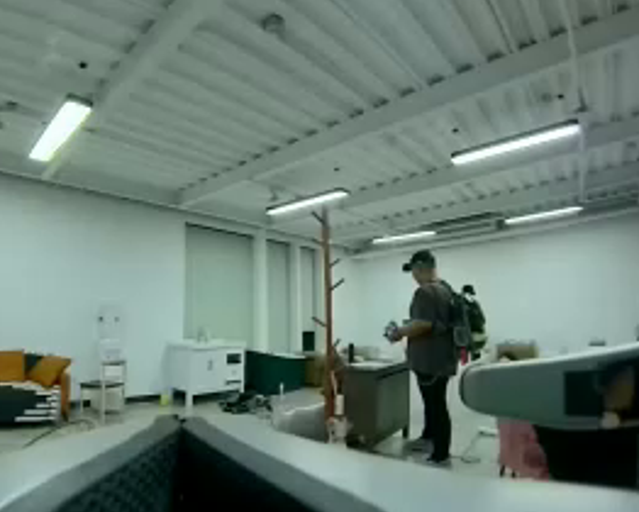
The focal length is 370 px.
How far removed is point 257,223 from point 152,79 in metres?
3.354

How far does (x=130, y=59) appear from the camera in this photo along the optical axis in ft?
6.528

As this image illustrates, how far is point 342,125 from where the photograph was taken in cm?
336.4

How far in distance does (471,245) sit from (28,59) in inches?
235.34

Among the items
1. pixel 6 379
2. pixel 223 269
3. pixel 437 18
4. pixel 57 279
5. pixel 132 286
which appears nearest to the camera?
pixel 437 18

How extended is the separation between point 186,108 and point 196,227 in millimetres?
2546

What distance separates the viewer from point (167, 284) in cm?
457.4

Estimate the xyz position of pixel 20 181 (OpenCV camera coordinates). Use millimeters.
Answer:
(-3211, -826, 3091)

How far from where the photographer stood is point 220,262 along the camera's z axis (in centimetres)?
541.5

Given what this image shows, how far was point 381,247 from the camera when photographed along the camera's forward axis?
19.818ft

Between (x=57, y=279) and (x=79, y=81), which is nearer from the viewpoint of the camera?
(x=79, y=81)

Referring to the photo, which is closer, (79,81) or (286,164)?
(79,81)

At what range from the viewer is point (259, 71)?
251.0cm

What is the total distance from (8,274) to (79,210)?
3.743 feet

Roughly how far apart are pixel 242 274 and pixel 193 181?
5.999 ft

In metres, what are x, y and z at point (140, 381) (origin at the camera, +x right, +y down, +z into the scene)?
(-2.118, 1.626, 4.102)

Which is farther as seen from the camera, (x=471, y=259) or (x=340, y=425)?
(x=471, y=259)

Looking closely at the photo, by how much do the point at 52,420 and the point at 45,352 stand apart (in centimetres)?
83.1

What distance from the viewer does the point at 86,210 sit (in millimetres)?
3728

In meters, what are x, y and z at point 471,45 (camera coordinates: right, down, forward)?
(1.139, -1.402, 2.452)

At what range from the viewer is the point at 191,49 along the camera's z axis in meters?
2.136

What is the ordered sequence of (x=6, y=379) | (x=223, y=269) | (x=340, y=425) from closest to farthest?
(x=340, y=425) < (x=6, y=379) < (x=223, y=269)

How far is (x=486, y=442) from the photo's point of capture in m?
3.301
